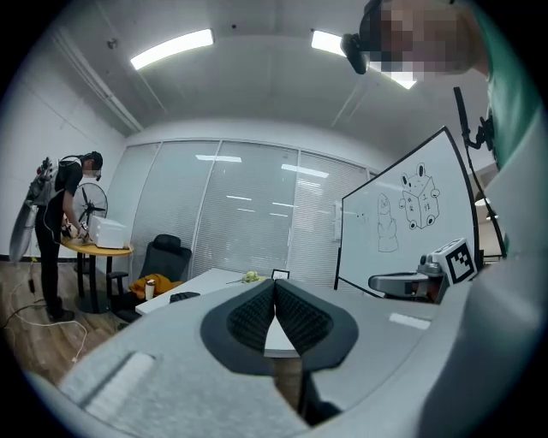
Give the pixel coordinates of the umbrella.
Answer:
[184, 298]

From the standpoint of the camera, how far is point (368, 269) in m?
0.812

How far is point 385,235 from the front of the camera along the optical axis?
72.0 centimetres

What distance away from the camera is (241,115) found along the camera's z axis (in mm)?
1726

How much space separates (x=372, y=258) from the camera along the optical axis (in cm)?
79.6

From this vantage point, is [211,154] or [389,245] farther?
[211,154]

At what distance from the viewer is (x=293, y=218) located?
149.8cm

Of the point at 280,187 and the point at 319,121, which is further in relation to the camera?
the point at 319,121

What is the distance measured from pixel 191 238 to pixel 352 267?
173.0 cm

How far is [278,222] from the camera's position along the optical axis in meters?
1.478

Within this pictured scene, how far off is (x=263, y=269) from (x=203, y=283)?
2.231 ft

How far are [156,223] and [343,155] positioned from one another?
2.845m

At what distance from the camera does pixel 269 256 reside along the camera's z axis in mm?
1406

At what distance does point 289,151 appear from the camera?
1.664m

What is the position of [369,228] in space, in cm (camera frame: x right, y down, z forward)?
(77.9, 9.3, 90.4)

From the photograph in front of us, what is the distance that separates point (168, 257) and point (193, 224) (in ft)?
1.566

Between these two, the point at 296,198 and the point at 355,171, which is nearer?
the point at 296,198

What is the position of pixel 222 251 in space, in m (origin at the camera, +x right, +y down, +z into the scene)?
(-0.575, 0.381, 1.375)
